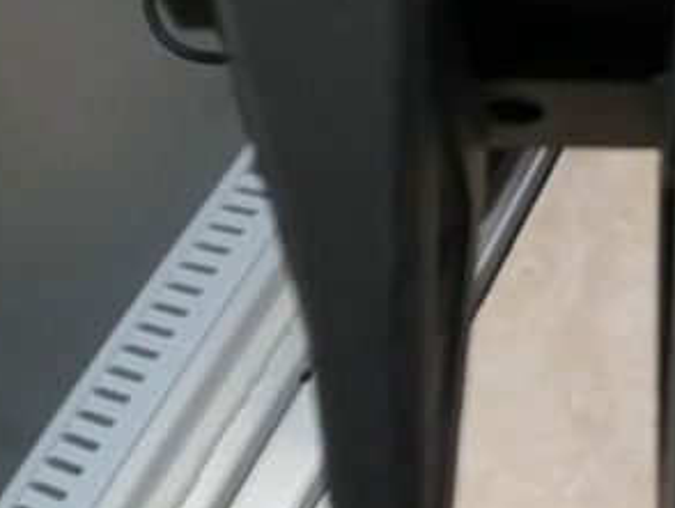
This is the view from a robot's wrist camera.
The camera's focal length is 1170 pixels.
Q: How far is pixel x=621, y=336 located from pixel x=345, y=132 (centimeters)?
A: 32.0
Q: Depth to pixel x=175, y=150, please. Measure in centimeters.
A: 52.6
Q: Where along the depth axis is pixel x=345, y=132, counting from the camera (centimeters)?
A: 9.8
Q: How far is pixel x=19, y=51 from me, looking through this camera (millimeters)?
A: 614
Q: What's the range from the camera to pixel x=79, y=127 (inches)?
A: 21.9
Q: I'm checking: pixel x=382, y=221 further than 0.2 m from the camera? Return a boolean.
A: false
